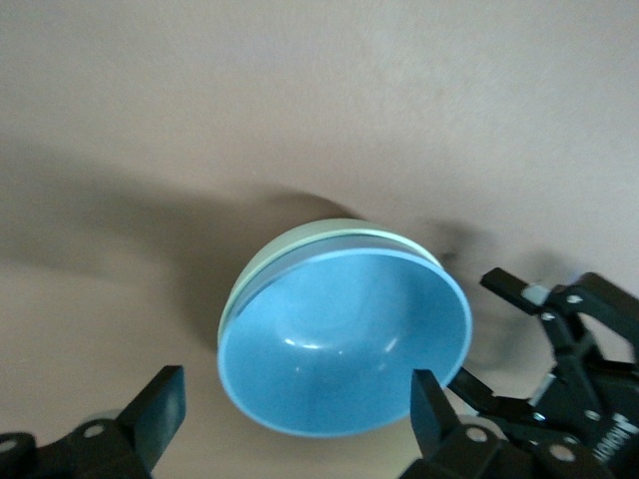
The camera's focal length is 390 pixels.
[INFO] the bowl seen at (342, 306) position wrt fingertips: right 0.9 in, up 0.5 in and forward 3.6 in
